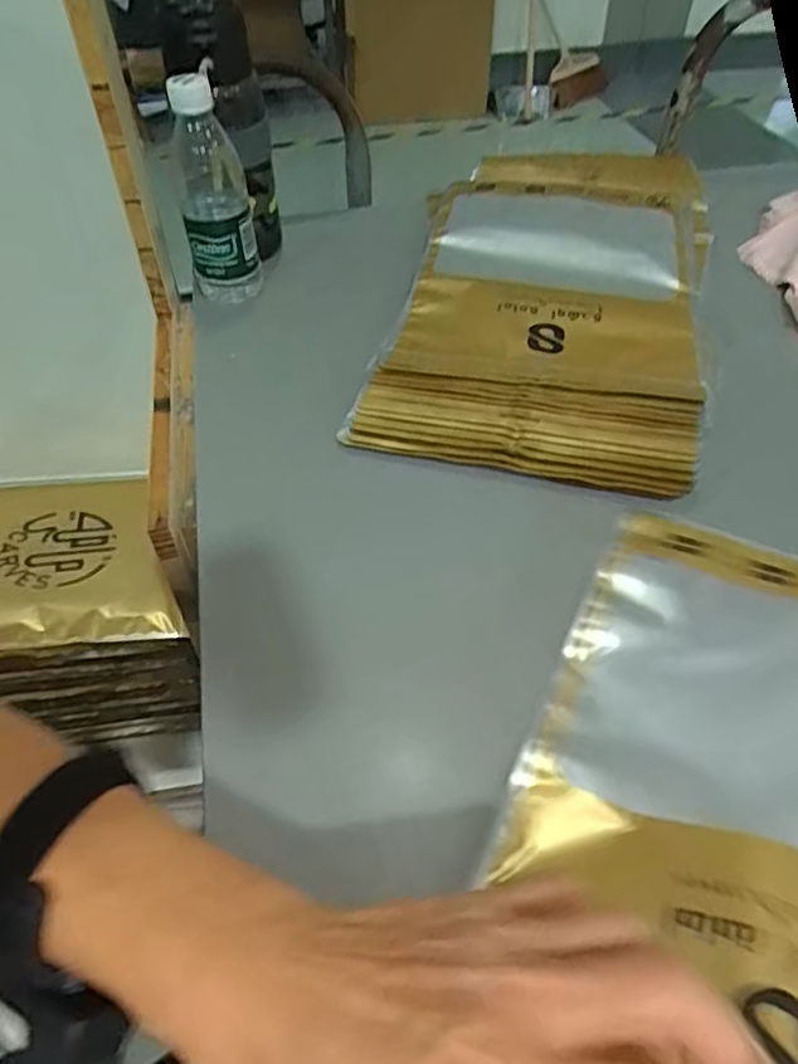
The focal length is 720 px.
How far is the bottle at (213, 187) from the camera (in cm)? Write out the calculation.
Opposite edges: (189, 73), (234, 303)
Physical span: about 20.2 cm
Span in the image = sqrt((234 - 189)^2 + (303 - 73)^2) = 234 px
Distance from the camera = focal length * physical span / span in the image = 720 * 20.2 / 234 = 62.2 cm
